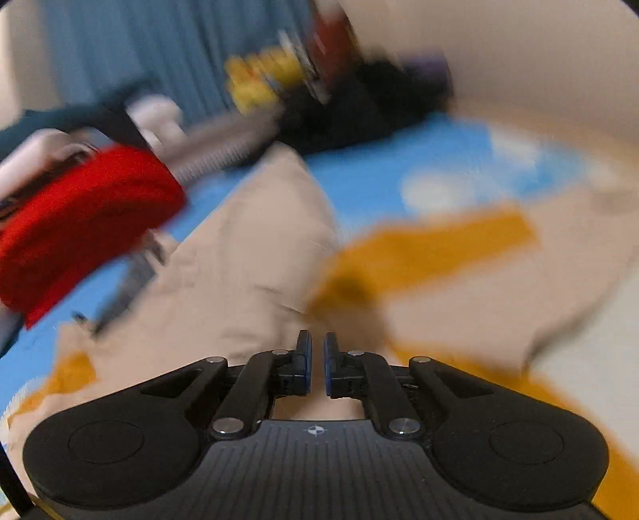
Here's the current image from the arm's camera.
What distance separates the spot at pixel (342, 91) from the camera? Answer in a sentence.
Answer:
The camera is 76.2 cm from the spot at pixel (342, 91).
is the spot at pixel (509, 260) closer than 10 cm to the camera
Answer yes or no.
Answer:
no
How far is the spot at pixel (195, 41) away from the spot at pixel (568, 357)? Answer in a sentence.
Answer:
That's roughly 209.7 cm.
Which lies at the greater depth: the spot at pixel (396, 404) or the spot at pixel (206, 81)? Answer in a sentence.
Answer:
The spot at pixel (206, 81) is the more distant one.
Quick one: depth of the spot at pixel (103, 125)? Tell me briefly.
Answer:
Estimated at 61.4 cm.
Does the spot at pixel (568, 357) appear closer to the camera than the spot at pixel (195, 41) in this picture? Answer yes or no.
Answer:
yes
